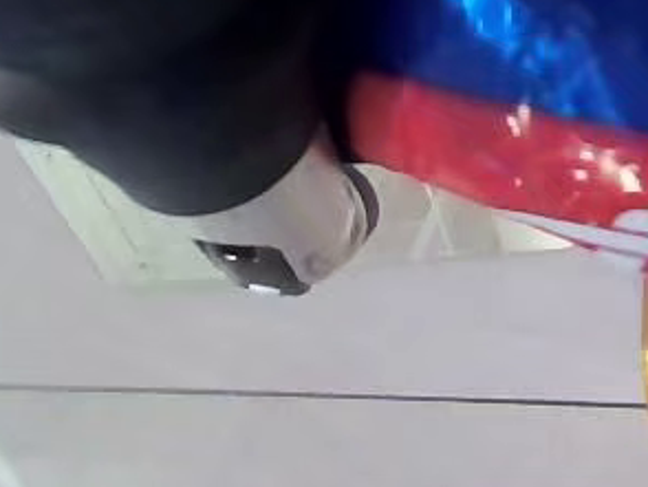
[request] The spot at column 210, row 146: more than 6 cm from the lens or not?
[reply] Yes
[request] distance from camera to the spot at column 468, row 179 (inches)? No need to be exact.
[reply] 3 in
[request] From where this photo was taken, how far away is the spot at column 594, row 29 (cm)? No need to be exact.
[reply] 7 cm
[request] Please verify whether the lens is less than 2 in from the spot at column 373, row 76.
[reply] No
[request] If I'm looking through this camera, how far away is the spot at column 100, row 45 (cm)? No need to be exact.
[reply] 6 cm
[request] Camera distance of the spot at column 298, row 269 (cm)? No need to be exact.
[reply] 12 cm
